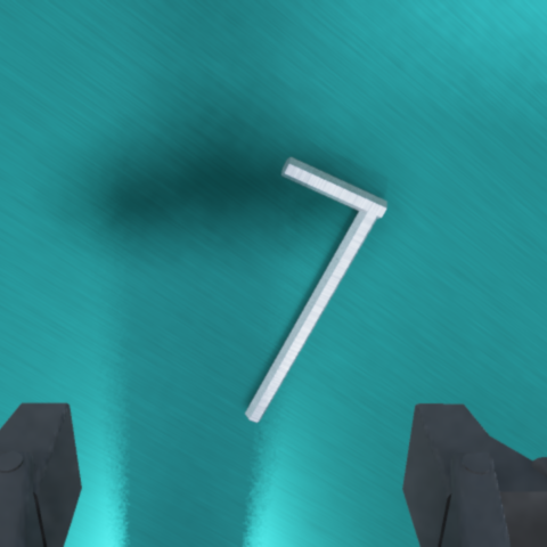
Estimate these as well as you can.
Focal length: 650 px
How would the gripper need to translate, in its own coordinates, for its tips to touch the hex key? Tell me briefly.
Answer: Move the gripper 2.7 centimetres to the right, 0.4 centimetres up and 7.0 centimetres forward.
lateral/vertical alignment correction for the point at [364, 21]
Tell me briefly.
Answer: Translate 3.2 centimetres to the right and 7.5 centimetres up.
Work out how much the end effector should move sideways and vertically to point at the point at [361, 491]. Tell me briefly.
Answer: Translate 4.4 centimetres to the right and 8.4 centimetres down.
